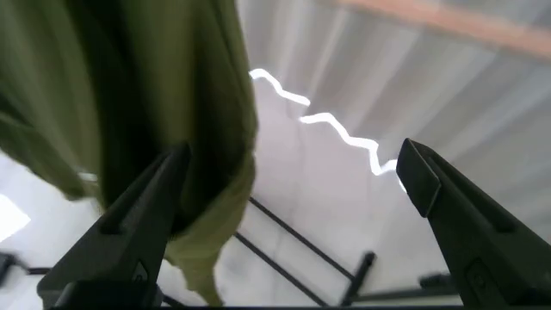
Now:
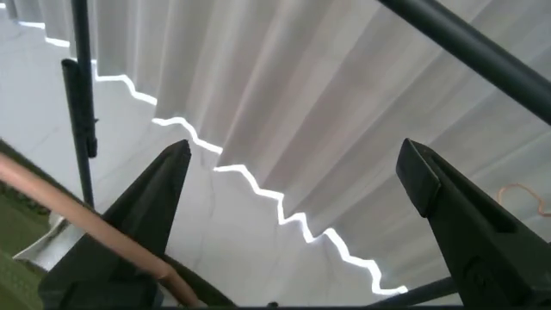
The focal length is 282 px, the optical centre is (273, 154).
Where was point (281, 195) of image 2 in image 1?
[375, 144]
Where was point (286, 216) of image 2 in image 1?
[381, 165]
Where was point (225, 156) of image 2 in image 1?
[312, 107]
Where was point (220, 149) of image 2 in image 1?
[308, 101]
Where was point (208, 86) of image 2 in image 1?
[290, 30]
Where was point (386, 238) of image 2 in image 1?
[506, 188]
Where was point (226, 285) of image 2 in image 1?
[322, 233]
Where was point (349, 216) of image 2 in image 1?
[458, 163]
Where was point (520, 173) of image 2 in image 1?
out of view
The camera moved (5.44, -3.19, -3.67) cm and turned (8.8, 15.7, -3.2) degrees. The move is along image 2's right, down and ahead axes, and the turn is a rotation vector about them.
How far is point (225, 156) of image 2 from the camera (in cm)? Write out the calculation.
Same point in image 1: (312, 107)
Lens distortion: small
Without the rotation = (312, 107) rotated by (-8.8, -15.7, 3.2) degrees = (235, 151)
Shift in x = 235 - 225 = 10 px
Pixels from centre = 235 - 273 = -38 px
Depth = (focal length × move right - pixels from centre × move ahead) / shift = (282 × 5.44 - (-38) × (-3.67)) / 10 = (1534.08 - 139.46) / 10 = 1394.62 / 10 = 139.5 cm
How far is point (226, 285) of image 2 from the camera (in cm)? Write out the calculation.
Same point in image 1: (322, 233)
Lens distortion: small
Without the rotation = (322, 233) rotated by (-8.8, -15.7, 3.2) degrees = (239, 282)
Shift in x = 239 - 226 = 13 px
Pixels from centre = 239 - 273 = -34 px
Depth = (focal length × move right - pixels from centre × move ahead) / shift = (282 × 5.44 - (-34) × (-3.67)) / 13 = (1534.08 - 124.78) / 13 = 1409.3 / 13 = 108.4 cm
